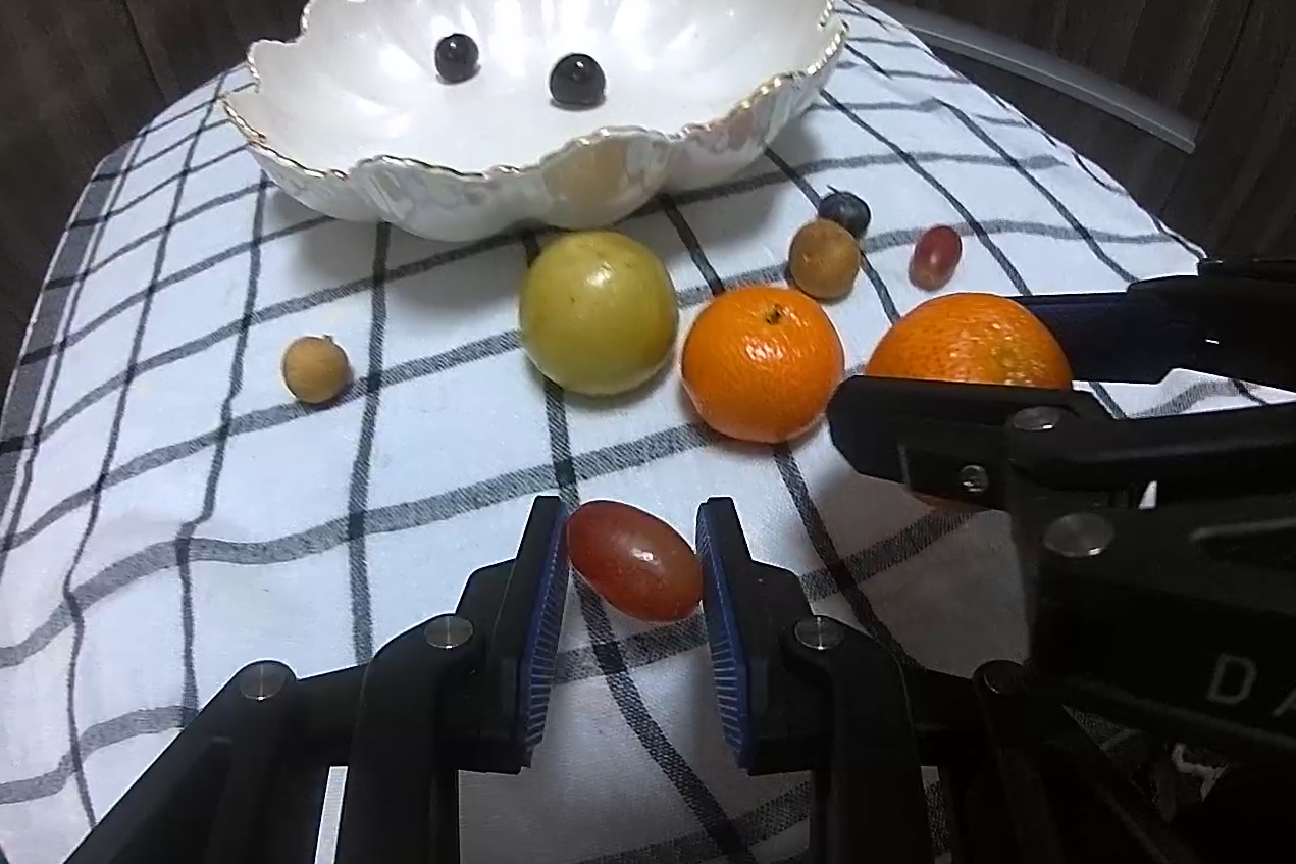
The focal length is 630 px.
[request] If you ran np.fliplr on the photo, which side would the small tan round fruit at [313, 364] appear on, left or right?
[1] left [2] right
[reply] [2]
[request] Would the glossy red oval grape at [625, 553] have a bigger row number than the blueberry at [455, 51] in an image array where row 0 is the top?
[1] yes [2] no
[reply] [1]
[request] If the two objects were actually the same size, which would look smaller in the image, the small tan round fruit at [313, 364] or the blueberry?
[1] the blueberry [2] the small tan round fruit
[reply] [1]
